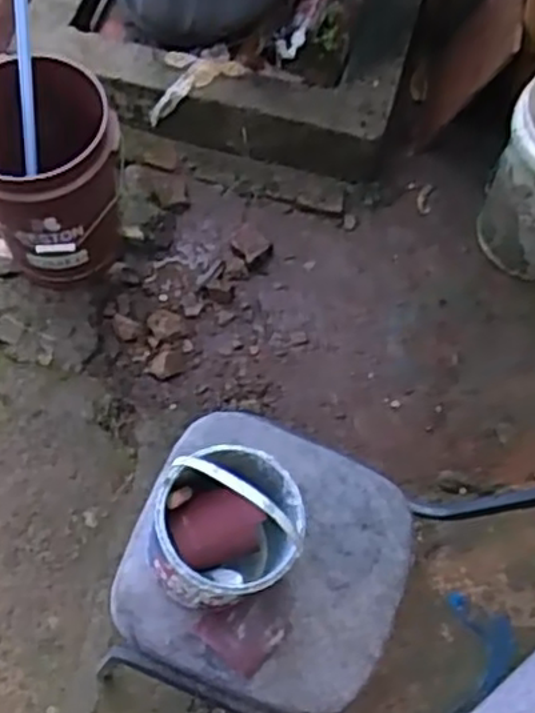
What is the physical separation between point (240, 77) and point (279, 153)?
0.639ft

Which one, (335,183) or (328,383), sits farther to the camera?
(335,183)

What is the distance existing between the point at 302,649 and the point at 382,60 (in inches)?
56.35

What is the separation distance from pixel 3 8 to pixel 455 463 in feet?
5.35

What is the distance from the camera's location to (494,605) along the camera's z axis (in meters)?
1.56

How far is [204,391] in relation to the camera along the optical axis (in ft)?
5.92

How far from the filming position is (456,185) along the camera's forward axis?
6.568ft

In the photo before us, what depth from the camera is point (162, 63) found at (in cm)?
198.8

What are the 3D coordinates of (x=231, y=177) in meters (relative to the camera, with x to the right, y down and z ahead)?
(-0.088, -0.409, 2.001)

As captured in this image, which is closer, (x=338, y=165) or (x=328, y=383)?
(x=328, y=383)

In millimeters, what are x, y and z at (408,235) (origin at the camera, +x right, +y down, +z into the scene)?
(325, -273, 1997)

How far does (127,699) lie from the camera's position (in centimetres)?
144.9

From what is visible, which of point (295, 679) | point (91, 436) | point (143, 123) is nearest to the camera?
point (295, 679)

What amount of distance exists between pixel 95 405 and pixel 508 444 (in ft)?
2.82

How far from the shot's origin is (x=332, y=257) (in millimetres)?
1976

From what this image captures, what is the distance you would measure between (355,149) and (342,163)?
0.216 feet

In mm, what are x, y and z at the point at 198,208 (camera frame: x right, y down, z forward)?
(-164, -336, 1974)

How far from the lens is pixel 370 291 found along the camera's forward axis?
193.7cm

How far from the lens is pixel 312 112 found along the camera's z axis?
1.93 m

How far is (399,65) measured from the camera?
1.99 metres

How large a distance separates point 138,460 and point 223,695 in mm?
648

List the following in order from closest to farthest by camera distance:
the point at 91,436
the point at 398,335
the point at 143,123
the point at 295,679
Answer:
the point at 295,679, the point at 91,436, the point at 398,335, the point at 143,123

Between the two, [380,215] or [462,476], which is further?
[380,215]
